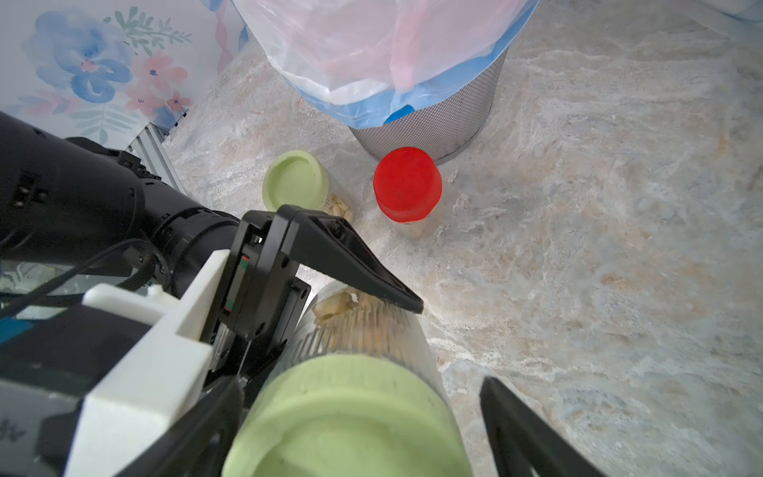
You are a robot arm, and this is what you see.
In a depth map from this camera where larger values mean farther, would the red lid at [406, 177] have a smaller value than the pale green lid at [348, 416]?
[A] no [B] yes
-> A
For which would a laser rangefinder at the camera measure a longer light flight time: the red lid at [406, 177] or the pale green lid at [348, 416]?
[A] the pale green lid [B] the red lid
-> B
